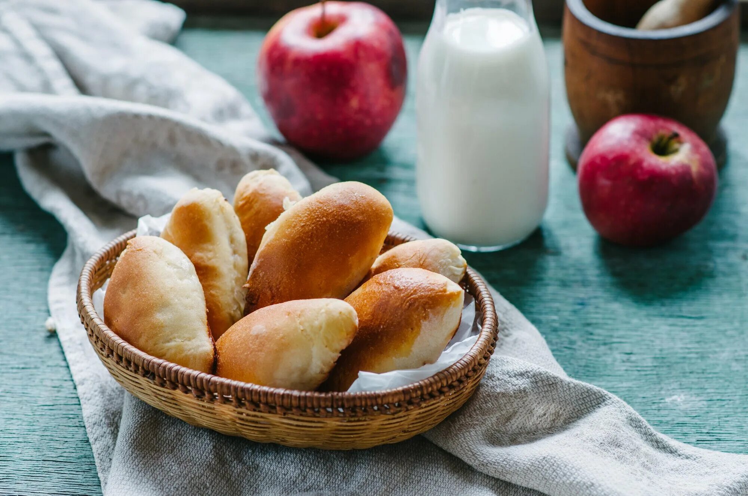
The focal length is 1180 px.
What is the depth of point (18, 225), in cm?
83.6
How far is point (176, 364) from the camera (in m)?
0.579
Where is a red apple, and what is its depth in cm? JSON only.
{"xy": [645, 180], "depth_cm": 77.1}
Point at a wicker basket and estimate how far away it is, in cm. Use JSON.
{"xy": [275, 401], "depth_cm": 55.6}
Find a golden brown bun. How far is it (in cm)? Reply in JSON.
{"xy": [319, 246], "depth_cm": 61.5}
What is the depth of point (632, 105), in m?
0.834
